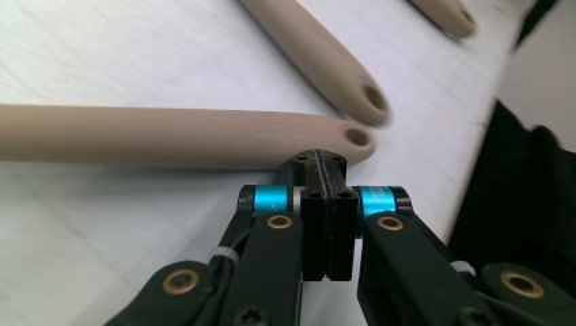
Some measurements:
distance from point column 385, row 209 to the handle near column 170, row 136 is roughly 6.0 cm
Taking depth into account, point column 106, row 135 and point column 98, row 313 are 4.7 cm apart.
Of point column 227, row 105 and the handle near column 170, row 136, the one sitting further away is point column 227, row 105.
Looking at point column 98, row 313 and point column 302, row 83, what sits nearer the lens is point column 98, row 313.
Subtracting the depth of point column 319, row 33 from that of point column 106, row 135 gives -6.6 cm.
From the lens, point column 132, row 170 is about 9.7 cm away.
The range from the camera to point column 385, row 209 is 7.8 cm.
